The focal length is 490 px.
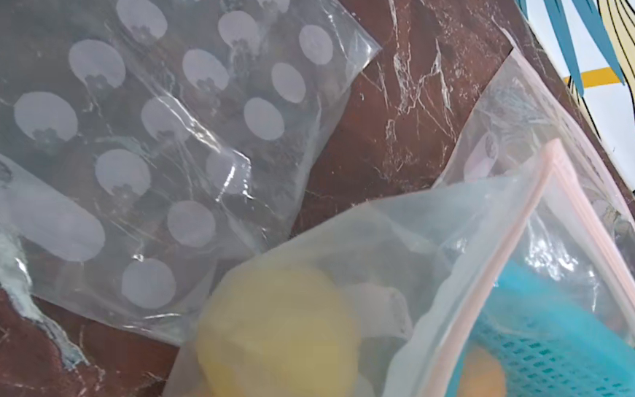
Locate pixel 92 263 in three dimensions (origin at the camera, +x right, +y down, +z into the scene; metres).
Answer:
(-0.108, 0.032, 0.265)

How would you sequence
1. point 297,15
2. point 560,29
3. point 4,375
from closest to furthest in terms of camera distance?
point 4,375 → point 297,15 → point 560,29

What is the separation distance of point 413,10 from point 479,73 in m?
0.079

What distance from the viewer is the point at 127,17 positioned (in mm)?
309

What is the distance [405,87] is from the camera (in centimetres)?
39.5

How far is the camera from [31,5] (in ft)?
0.950

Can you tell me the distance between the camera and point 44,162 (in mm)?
270

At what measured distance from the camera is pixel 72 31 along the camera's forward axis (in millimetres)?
295

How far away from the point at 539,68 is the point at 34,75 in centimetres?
42.0

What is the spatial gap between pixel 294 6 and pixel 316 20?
0.054 feet

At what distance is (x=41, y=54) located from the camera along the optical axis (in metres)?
0.284

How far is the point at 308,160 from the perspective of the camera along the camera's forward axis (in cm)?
33.4

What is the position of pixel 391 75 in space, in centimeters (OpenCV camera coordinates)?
(6.0, -8.6, 39.1)

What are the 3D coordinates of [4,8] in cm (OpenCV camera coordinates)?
(-14.5, -8.1, 28.4)

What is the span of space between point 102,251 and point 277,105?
132mm

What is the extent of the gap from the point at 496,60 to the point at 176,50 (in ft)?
0.940

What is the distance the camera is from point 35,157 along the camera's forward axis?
0.269m

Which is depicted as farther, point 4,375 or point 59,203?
point 59,203

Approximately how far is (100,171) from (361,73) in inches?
7.39

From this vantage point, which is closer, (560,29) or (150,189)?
(150,189)

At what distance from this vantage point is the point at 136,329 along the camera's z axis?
0.867 feet

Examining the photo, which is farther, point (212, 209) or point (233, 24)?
point (233, 24)

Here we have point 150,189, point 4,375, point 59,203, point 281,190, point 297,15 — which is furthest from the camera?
point 297,15
